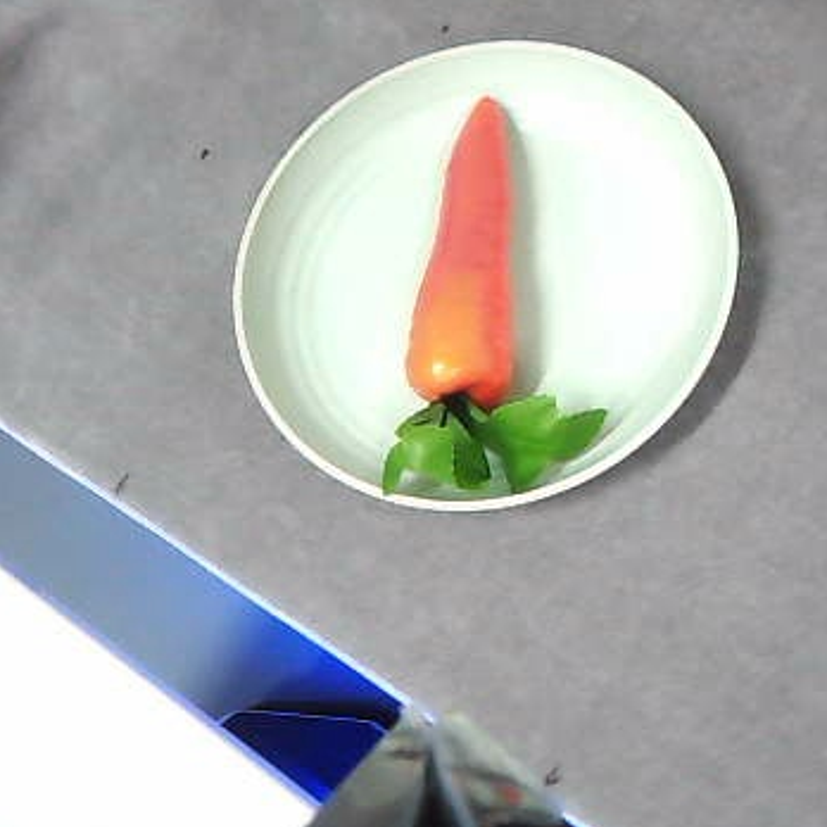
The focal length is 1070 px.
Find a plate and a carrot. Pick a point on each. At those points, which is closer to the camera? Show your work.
Plate: pixel (621, 193), depth ~ 43.4 cm
Carrot: pixel (457, 362), depth ~ 39.0 cm
Compare the depths: 39.0 < 43.4
Closer: carrot
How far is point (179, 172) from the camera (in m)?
0.491
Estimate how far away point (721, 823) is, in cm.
36.9
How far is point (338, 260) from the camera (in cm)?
45.2
